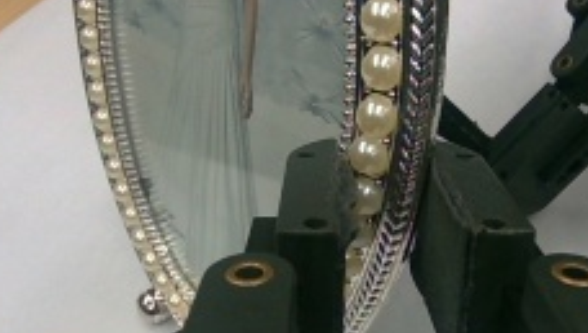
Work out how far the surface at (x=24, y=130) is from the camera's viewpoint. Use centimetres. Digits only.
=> 30.3
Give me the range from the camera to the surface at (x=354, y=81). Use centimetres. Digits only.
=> 10.1
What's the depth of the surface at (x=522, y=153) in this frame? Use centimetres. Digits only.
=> 16.9
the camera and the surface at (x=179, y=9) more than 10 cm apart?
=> Yes.
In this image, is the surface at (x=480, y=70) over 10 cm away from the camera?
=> Yes.
